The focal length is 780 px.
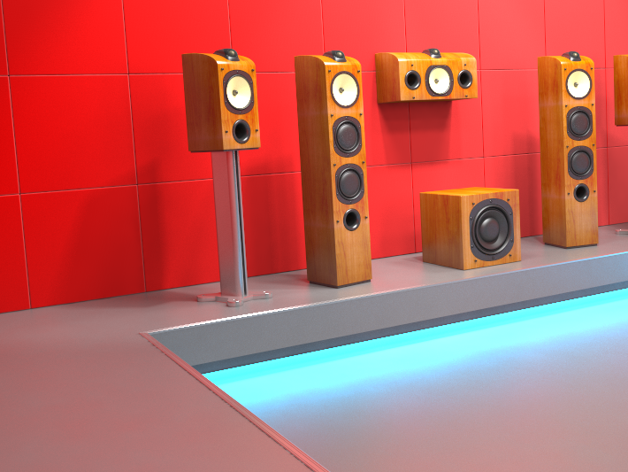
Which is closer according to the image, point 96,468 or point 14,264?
point 96,468

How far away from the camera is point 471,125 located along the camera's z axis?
443 cm

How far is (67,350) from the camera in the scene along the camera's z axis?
2.73m

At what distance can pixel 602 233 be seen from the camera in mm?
4655

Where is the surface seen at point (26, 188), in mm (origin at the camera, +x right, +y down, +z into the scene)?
(-1230, -206, 3410)

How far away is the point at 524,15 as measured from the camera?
14.9 feet

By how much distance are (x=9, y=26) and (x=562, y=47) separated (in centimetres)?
312

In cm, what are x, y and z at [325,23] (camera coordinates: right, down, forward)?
(6, -108, 396)

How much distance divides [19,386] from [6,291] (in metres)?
1.17

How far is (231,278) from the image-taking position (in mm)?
3358

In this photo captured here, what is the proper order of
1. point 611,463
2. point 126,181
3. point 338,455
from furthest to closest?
point 126,181 > point 338,455 > point 611,463

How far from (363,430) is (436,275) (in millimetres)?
1298

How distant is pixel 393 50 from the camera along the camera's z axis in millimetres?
4156

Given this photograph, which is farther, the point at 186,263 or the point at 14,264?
the point at 186,263

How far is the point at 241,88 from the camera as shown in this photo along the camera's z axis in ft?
10.7

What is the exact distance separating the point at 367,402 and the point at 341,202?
1.03 metres

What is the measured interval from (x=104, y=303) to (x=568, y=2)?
3229mm

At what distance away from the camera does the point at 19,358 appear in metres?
2.67

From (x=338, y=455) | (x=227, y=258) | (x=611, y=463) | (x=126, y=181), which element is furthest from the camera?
(x=126, y=181)

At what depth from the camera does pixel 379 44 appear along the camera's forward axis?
13.5 feet

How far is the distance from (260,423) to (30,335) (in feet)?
4.67

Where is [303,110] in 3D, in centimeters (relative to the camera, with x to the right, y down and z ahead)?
(-5, -57, 352)

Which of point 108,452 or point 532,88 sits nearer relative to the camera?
point 108,452
